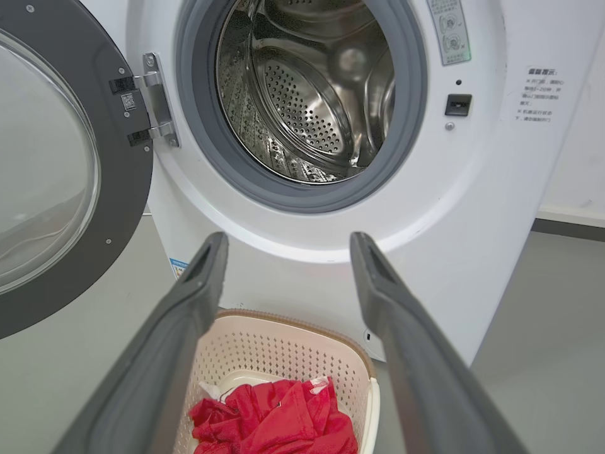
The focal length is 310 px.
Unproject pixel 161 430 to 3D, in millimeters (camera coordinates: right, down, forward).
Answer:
(-29, 42, 61)

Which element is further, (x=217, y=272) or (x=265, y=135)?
(x=265, y=135)

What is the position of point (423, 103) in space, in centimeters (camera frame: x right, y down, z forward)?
(13.0, -13.4, 34.6)

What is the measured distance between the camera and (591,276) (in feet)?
2.561

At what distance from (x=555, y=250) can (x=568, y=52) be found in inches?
30.87

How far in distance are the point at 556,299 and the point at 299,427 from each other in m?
0.659

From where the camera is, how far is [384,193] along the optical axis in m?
0.419

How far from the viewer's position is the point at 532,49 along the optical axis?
0.271m

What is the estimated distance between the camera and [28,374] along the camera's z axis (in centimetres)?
61.7

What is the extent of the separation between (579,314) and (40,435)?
109.7 cm

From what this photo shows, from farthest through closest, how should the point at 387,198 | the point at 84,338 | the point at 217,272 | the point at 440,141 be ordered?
the point at 84,338 > the point at 387,198 > the point at 440,141 > the point at 217,272

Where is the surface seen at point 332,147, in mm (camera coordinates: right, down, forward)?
(74, -201, 804)

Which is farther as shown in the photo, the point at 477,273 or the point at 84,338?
the point at 84,338

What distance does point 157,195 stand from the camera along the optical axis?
0.572 metres

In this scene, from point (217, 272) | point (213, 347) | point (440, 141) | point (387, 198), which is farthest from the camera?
point (213, 347)

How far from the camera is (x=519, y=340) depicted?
0.650 meters

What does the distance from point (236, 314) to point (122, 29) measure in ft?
1.530

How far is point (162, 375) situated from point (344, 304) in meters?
0.491

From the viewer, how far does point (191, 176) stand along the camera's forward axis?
536mm

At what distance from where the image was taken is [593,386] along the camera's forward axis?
0.561m

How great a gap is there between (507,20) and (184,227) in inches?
21.44

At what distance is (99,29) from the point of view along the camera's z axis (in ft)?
1.211

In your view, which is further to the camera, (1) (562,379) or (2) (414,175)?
(1) (562,379)
